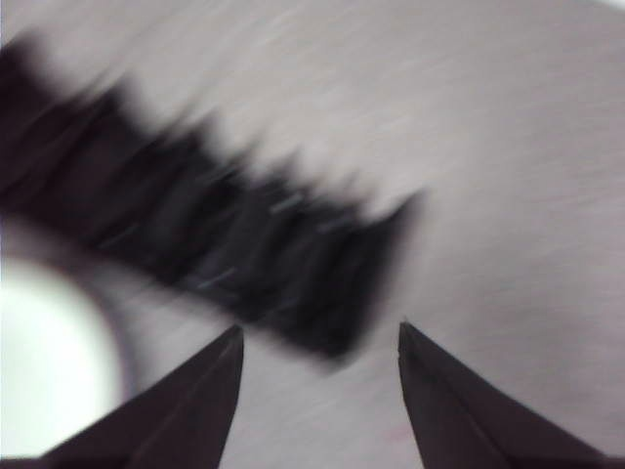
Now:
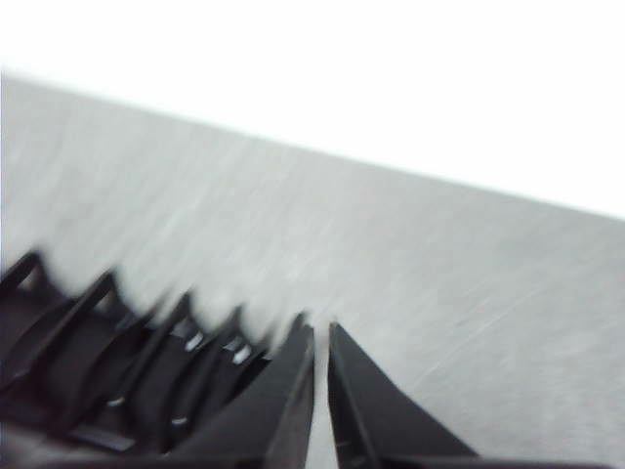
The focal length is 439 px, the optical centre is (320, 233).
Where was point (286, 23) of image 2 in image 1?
out of view
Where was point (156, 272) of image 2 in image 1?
[243, 108]
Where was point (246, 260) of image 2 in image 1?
[341, 101]
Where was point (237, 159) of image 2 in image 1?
out of view
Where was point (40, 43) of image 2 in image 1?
out of view
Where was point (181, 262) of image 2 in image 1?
[269, 98]
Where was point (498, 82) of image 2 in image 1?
out of view
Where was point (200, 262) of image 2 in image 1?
[290, 100]
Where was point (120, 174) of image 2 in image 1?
out of view
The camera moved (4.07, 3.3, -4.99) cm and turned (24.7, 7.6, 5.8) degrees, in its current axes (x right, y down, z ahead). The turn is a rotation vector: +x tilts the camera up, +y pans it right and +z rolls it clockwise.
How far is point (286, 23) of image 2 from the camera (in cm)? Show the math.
Same point in image 1: out of view, so can't triangulate
Estimated depth ≈ 60.4 cm
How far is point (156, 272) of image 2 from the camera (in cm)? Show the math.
Same point in image 1: (243, 108)
Lens distortion: small
Without the rotation = (243, 108) rotated by (-24.7, -7.6, -5.8) degrees = (180, 312)
Disparity in y = 312 - 272 = 40 px
Pixels from centre = 312 - 233 = 79 px
Depth = (focal length * move down - pixels from centre * move ahead) / disparity = (439 * 3.3 - 79 * (-4.99)) / 40 = (1448.7 - (-394.21)) / 40 = 1842.91 / 40 = 46.1 cm
